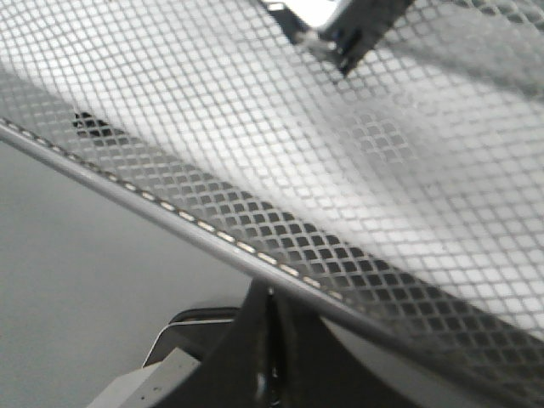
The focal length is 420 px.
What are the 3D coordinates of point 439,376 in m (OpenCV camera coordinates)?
(0.051, 0.055, 0.127)

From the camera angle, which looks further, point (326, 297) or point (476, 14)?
point (476, 14)

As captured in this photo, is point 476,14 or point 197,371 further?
point 476,14

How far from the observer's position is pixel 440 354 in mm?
127

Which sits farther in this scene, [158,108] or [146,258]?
[146,258]

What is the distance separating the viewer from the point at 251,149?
8.47 inches

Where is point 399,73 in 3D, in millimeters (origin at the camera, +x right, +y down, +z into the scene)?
(62, -58, 202)

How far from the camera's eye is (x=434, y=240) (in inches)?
7.36

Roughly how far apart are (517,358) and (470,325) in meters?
0.019

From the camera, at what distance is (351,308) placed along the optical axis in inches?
5.24

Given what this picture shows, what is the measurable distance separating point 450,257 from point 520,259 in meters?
0.028

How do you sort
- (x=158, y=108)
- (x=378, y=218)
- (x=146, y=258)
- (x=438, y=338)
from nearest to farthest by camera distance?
(x=438, y=338), (x=378, y=218), (x=158, y=108), (x=146, y=258)

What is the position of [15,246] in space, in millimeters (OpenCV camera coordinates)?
(-679, 139, 1132)

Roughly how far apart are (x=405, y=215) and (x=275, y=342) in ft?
0.382

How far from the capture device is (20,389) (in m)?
1.069

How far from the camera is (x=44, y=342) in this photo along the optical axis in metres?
1.071

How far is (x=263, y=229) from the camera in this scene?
202 mm

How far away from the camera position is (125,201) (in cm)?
14.4

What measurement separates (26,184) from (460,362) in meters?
1.254

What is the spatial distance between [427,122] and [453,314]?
0.282ft

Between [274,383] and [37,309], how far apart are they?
118.4cm

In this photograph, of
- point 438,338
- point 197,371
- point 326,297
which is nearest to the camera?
point 197,371

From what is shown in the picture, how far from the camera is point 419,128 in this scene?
197mm
